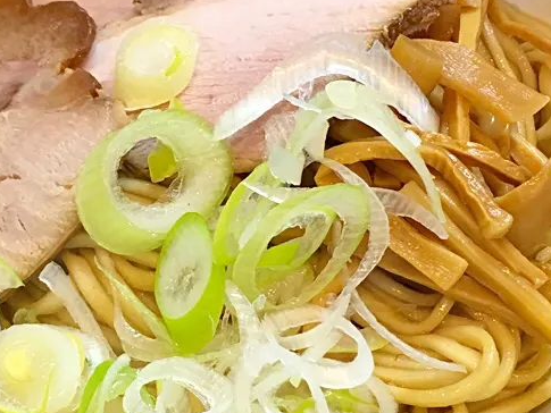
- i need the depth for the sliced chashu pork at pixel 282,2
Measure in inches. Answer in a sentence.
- It's about 13.0 inches away.
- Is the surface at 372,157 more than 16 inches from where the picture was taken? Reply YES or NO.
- NO
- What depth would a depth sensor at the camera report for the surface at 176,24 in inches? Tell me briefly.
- Approximately 12.9 inches.
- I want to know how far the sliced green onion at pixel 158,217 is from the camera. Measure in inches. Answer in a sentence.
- I'd say 11.7 inches.
